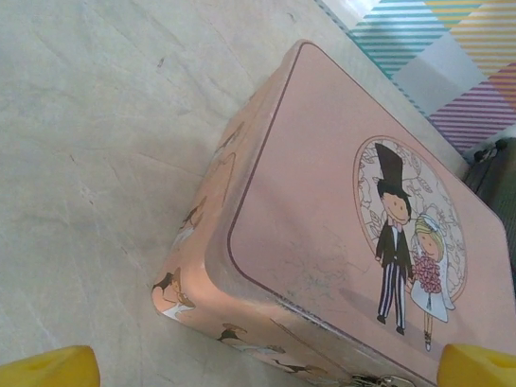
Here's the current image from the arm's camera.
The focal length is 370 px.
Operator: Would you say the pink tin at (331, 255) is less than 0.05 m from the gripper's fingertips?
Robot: nope
